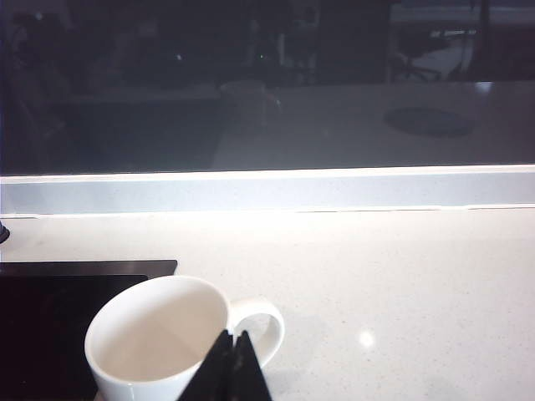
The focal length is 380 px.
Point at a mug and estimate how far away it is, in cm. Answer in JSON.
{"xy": [149, 338], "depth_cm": 26.4}
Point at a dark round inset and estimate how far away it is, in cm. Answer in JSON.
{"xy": [426, 121], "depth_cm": 48.5}
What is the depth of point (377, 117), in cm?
48.3
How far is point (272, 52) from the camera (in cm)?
44.8
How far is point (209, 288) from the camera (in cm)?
25.7
